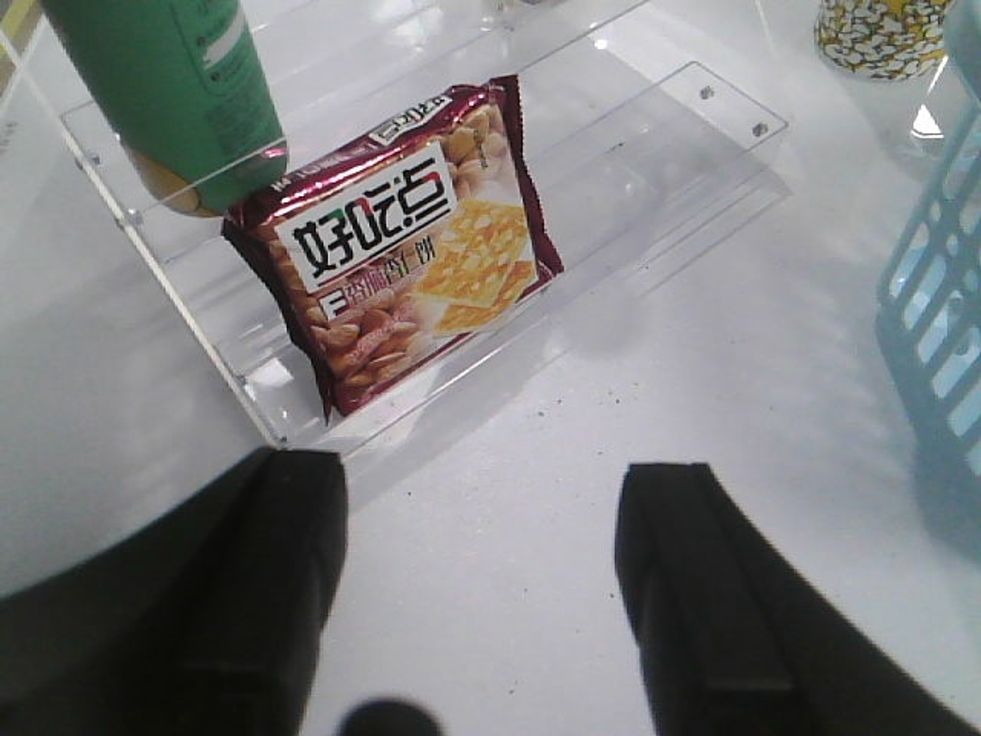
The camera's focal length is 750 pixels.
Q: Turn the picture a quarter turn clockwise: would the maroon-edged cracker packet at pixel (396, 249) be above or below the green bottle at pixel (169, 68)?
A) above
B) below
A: B
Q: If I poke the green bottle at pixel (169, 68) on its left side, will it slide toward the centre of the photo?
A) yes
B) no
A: A
